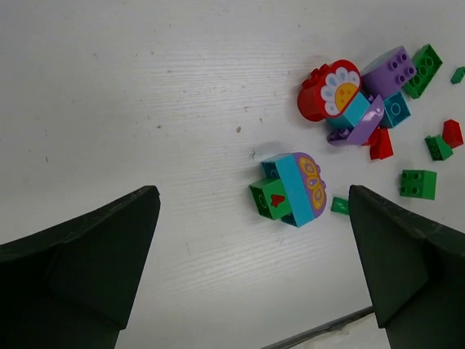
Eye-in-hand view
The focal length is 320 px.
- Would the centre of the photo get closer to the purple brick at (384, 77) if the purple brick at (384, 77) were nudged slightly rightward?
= no
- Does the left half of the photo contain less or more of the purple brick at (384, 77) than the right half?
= less
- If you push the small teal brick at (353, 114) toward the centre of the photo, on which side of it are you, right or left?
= right
